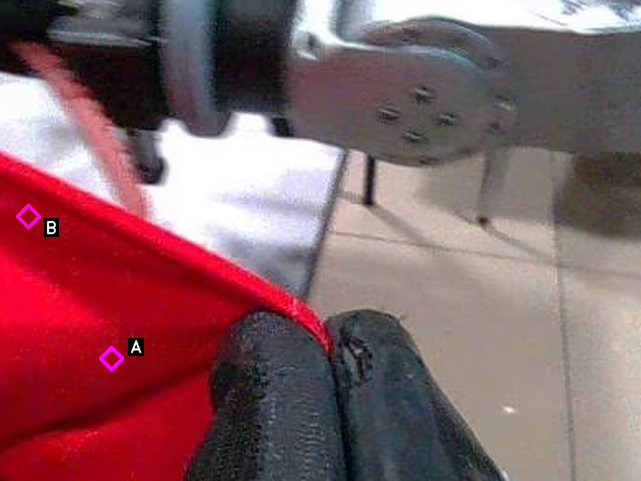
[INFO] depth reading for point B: 0.120 metres
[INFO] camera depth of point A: 0.114 metres
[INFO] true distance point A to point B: 0.031 metres
